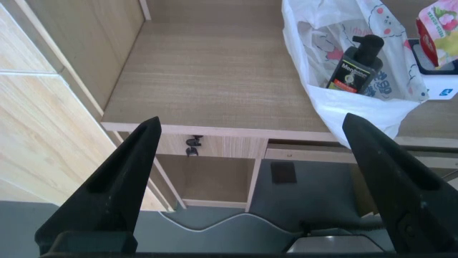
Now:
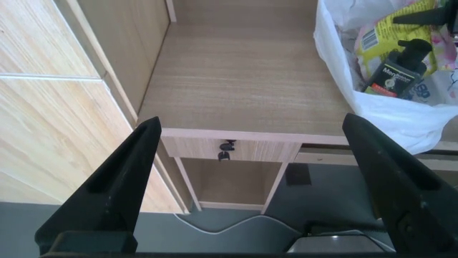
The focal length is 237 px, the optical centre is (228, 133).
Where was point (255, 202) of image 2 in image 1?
[239, 200]
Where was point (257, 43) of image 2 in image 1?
[229, 40]
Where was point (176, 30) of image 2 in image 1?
[150, 28]
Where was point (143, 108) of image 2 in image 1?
[110, 104]
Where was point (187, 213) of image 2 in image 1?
[172, 210]
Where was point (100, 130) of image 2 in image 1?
[67, 125]
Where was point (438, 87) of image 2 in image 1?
[398, 83]
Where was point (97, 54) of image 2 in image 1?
[52, 49]
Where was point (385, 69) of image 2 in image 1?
[343, 64]
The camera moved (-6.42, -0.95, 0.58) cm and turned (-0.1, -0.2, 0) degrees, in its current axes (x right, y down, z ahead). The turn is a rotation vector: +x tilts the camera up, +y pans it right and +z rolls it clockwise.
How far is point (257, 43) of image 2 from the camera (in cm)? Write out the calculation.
In image 1: (229, 40)
Lens distortion: small
With the camera's turn undone = (229, 40) rotated by (0.1, 0.2, 0) degrees = (230, 40)
Parallax in x = 230 − 257 = -27 px
Pixels from centre = 230 − 228 = 2 px
Depth = (focal length × move right − pixels from centre × move ahead) / parallax = (237 × (-6.42) − 2 × 0.58) / (-27) = (-1521.54 − 1.16) / (-27) = -1522.7 / (-27) = 56.4 cm
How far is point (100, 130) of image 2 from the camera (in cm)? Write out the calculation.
In image 1: (67, 125)
Lens distortion: small
With the camera's turn undone = (67, 125) rotated by (0.1, 0.2, 0) degrees = (68, 125)
Parallax in x = 68 − 100 = -32 px
Pixels from centre = 68 − 228 = -160 px
Depth = (focal length × move right − pixels from centre × move ahead) / parallax = (237 × (-6.42) − (-160) × 0.58) / (-32) = (-1521.54 − (-92.8)) / (-32) = -1428.74 / (-32) = 44.6 cm
